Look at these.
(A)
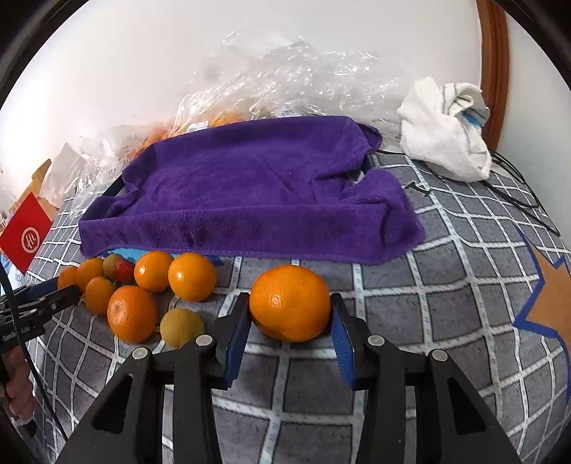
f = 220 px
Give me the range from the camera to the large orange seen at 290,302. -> 98 mm
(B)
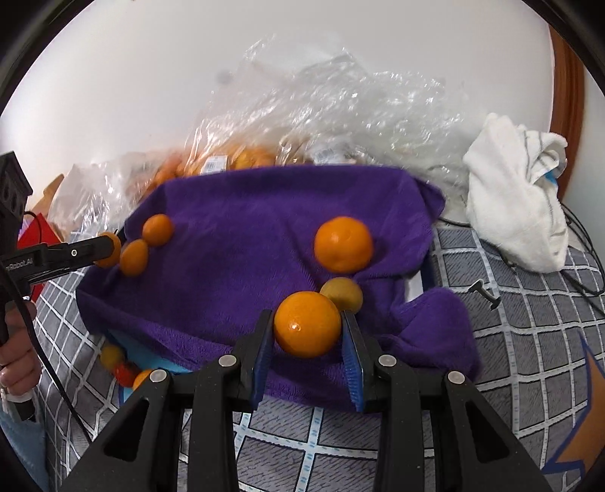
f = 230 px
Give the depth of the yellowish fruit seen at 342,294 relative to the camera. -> 138 mm
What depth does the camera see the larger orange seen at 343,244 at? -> 153 mm
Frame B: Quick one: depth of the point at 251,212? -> 248 mm
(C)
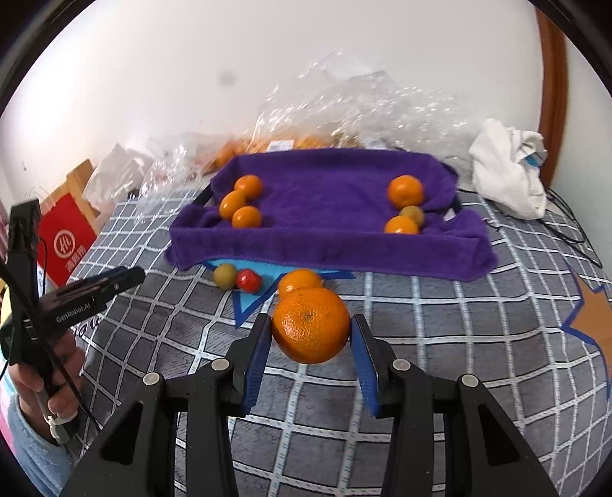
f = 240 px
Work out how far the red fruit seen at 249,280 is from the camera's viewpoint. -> 199 mm
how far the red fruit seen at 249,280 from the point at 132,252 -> 220 mm
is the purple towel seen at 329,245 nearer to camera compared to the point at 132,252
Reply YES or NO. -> YES
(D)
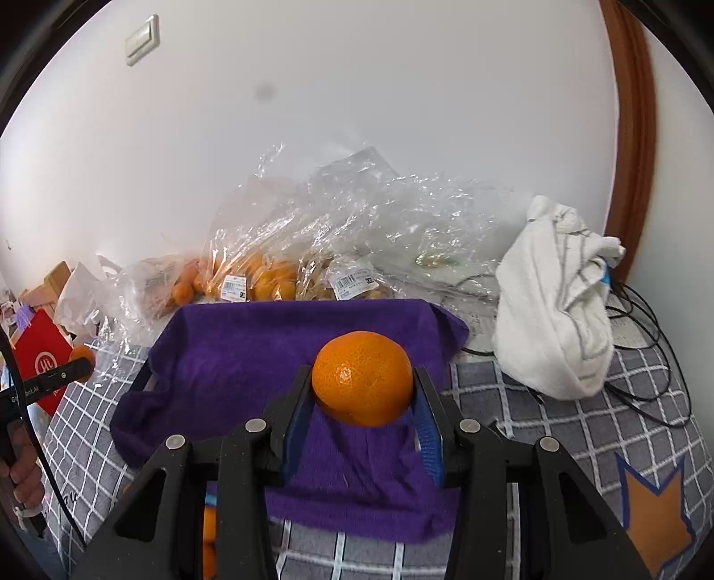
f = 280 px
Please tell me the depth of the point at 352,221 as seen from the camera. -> 346 mm
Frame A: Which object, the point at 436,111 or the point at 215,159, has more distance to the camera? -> the point at 215,159
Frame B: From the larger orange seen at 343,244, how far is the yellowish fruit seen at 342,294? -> 34 mm
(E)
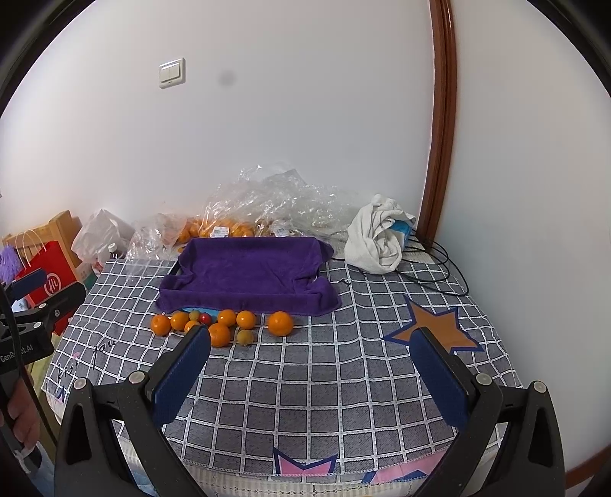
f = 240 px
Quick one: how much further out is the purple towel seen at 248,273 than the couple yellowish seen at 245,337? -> 153 mm
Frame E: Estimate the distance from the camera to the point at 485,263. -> 458 mm
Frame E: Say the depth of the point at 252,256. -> 566 mm
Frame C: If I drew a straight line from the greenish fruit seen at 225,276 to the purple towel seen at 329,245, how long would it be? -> 99 mm
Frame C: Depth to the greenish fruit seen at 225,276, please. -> 206 mm
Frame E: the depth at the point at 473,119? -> 424 mm
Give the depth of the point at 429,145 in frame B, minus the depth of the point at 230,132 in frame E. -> -307 mm
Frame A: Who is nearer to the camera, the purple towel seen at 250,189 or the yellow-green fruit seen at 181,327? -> the yellow-green fruit
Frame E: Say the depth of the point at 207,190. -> 660 mm
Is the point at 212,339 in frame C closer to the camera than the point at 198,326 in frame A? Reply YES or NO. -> NO
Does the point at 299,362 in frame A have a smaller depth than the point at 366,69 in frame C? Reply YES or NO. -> YES
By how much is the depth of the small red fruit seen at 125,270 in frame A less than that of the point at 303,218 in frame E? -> 499 mm
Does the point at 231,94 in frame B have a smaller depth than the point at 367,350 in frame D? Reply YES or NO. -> NO
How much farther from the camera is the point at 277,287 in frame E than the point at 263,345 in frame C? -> 378 mm
